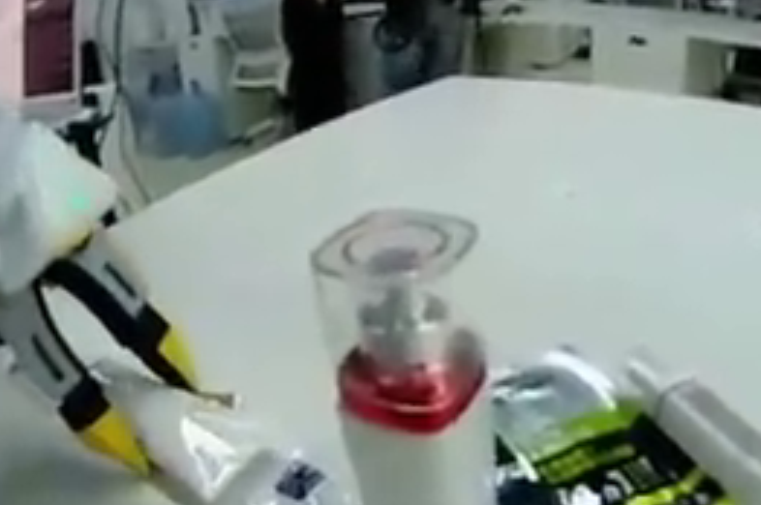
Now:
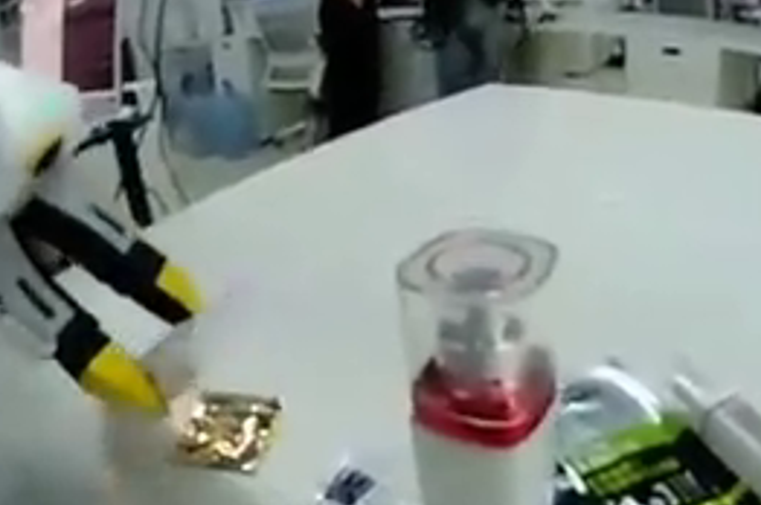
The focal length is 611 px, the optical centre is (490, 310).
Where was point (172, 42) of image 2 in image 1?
[137, 42]
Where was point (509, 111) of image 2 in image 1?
[468, 103]
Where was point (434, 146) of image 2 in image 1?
[394, 140]
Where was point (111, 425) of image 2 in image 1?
hidden
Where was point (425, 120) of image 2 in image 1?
[385, 114]
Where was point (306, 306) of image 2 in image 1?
[262, 301]
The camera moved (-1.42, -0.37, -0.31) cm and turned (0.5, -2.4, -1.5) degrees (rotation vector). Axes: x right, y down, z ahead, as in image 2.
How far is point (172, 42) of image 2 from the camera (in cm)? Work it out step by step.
In image 1: (137, 42)
Lens distortion: too large to triangulate
Estimated depth ≈ 350.2 cm
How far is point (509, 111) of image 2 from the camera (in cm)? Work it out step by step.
In image 1: (468, 103)
Lens distortion: too large to triangulate
Estimated depth ≈ 99.4 cm
